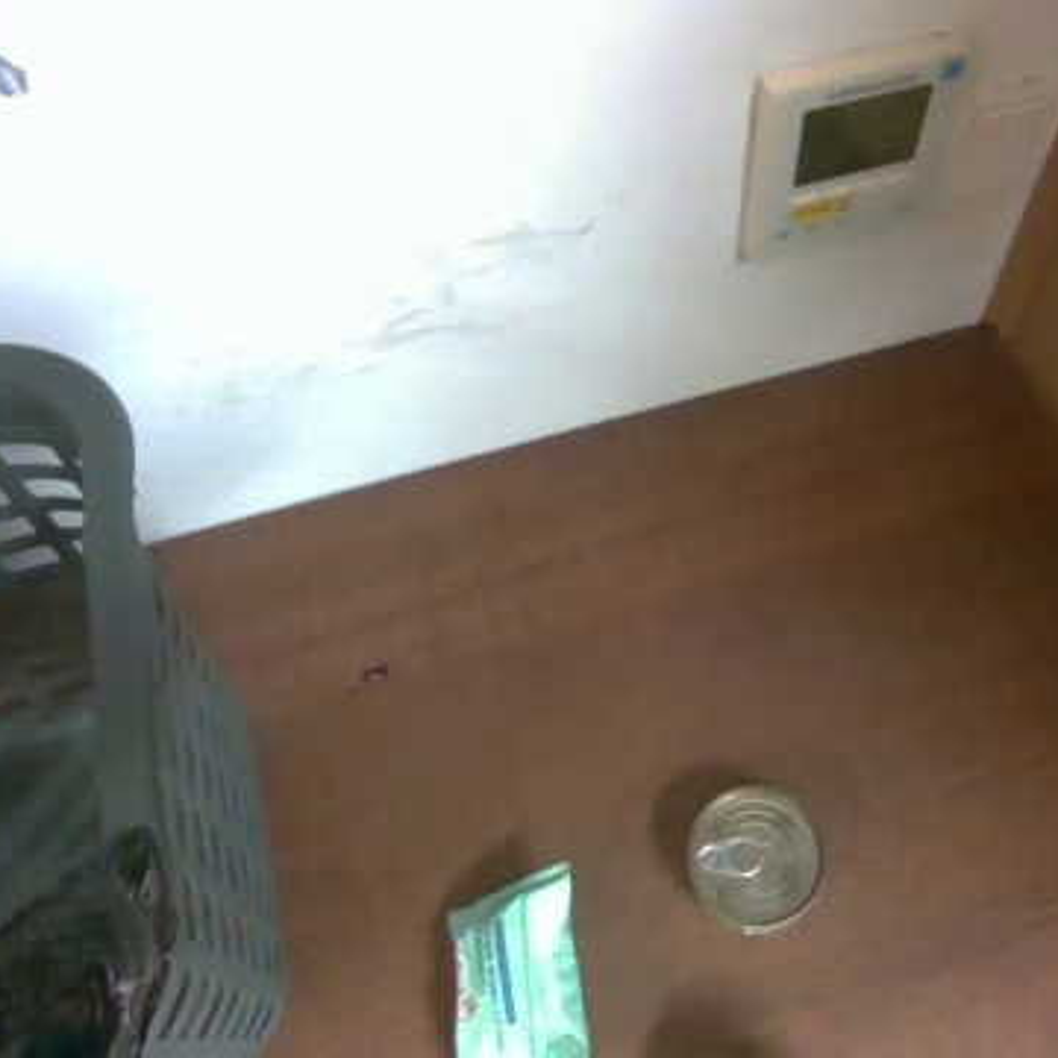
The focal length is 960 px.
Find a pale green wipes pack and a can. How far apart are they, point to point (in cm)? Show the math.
Pale green wipes pack: pixel (515, 959), depth ≈ 48.5 cm
Can: pixel (759, 865), depth ≈ 52.1 cm
Gap across the image ≈ 13.3 cm
Depth gap = 52.1 − 48.5 = 3.6 cm
Straight-line distance = √(gap across the image² + depth gap²) = √(13.3² + 3.6²) = 13.8 cm
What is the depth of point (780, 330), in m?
0.693
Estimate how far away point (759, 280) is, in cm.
64.2
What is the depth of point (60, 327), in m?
0.489
